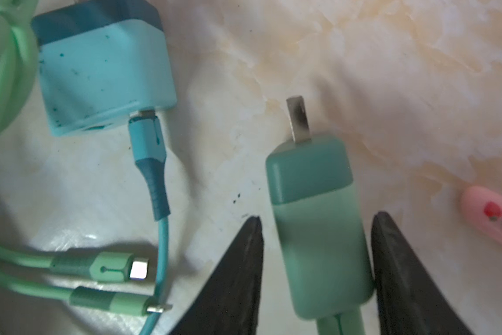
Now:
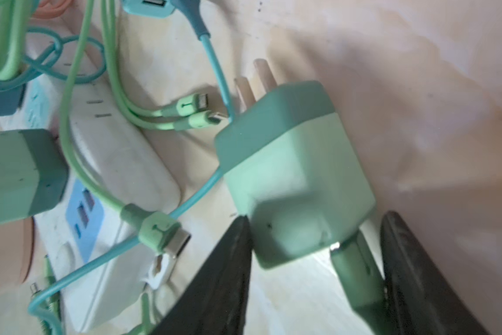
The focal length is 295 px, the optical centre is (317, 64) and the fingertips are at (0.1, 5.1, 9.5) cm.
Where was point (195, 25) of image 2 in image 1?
[157, 200]
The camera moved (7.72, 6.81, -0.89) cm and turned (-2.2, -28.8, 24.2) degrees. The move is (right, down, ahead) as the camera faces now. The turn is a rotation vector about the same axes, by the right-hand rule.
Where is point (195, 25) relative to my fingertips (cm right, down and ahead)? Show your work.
Same point in image 1: (157, 200)
Lens distortion: small
Without the rotation = (157, 200) rotated by (2.2, 28.8, -24.2) degrees = (374, 195)
Shift in x = 374 − 195 = 179 px
Pixels from centre = 374 − 317 = 57 px
Depth = (focal length × move right − pixels from centre × move ahead) ÷ shift = (295 × 7.72 − 57 × (-0.89)) ÷ 179 = (2277.4 − (-50.73)) ÷ 179 = 2328.13 ÷ 179 = 13.0 cm
Right of the camera = (x − centre x) × depth ÷ focal length = (195 − 317) × 13.0 ÷ 295 = -5.4 cm
Down from the camera = (y − centre y) × depth ÷ focal length = (25 − 64) × 13.0 ÷ 295 = -1.7 cm
Offset = (right, down, depth) − fingertips = (-5.4, -1.7, 13.0) − (0.1, 5.1, 9.5) = (-5.5, -6.8, 3.5) cm
Between the fingers? no
